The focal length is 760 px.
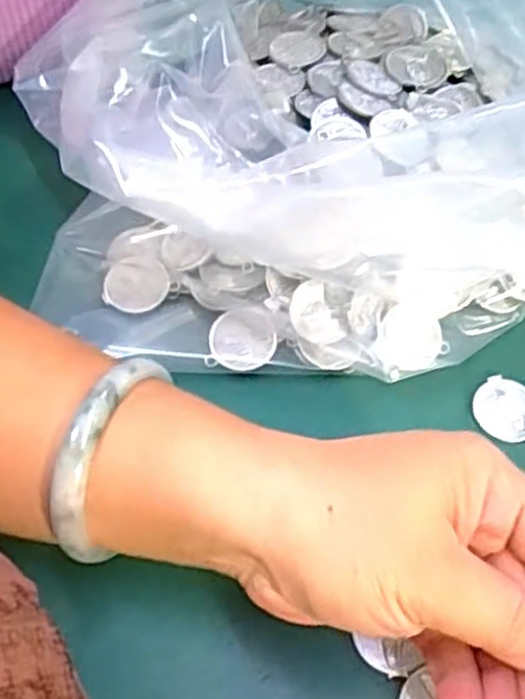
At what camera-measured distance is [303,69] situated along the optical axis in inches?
14.86

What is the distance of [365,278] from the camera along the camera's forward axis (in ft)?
1.092

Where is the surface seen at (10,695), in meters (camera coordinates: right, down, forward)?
(-0.060, 0.083, 0.198)

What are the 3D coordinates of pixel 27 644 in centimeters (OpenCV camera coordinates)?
(-6.0, 7.6, 21.0)

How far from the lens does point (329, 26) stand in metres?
0.407

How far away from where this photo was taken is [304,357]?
1.105 ft

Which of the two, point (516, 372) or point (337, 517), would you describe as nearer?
point (337, 517)

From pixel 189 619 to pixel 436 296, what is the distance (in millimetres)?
171

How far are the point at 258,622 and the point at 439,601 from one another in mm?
95

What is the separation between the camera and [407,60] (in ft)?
1.238

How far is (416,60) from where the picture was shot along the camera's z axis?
377 mm

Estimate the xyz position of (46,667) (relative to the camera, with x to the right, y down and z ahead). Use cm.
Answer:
(-5.6, 8.3, 21.5)

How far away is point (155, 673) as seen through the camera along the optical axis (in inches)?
11.12

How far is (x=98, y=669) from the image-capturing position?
282 millimetres

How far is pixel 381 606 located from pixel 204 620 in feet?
0.311

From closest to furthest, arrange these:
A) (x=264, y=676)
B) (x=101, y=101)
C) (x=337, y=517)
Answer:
(x=337, y=517) → (x=264, y=676) → (x=101, y=101)

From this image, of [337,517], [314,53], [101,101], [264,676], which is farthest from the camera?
[314,53]

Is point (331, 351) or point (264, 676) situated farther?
point (331, 351)

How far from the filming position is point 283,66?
382 millimetres

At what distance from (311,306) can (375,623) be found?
0.153 m

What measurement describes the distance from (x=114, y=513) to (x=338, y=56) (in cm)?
25.6
